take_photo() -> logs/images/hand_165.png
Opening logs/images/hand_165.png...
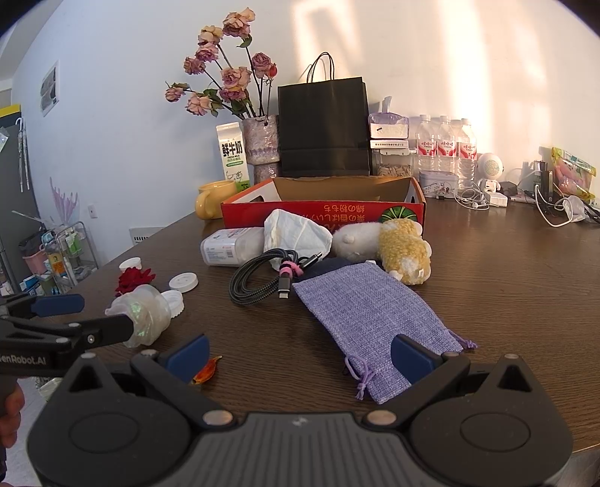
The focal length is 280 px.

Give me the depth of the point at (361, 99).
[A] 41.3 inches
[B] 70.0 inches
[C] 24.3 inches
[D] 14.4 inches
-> C
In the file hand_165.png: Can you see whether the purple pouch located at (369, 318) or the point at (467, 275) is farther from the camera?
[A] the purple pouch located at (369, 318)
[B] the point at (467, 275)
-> B
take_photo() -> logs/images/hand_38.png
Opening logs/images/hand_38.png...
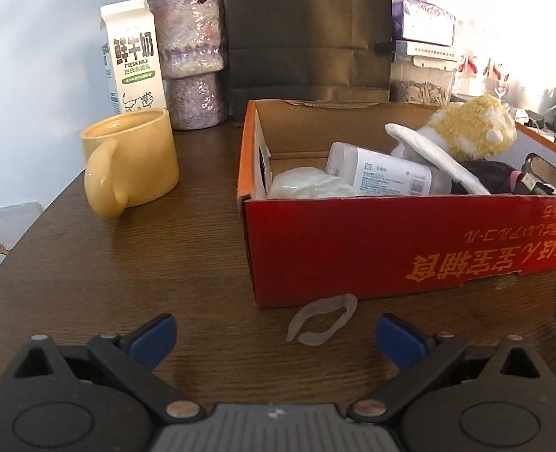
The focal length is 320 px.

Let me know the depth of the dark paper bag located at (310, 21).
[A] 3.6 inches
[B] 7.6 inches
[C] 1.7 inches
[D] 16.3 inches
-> D
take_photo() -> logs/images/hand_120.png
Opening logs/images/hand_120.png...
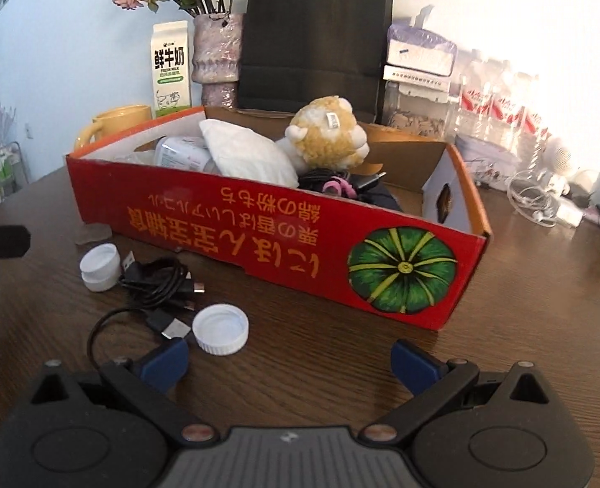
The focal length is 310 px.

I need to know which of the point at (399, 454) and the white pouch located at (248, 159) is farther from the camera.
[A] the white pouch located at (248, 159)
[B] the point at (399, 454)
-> A
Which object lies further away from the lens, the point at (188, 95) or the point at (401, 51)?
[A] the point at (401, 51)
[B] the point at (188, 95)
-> B
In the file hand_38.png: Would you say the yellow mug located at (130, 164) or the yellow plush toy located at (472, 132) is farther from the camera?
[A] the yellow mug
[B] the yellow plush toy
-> A
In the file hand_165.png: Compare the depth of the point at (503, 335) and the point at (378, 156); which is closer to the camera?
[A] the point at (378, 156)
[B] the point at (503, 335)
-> B
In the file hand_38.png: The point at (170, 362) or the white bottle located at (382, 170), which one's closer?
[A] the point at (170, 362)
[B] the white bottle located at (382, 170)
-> A
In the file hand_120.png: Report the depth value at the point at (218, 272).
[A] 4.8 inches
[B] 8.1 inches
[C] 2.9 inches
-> B
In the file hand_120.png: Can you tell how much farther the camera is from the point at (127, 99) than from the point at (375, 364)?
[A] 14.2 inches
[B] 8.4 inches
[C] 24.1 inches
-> C
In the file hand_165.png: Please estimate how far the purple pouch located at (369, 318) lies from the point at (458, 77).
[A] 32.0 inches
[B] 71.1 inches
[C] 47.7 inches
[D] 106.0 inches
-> A
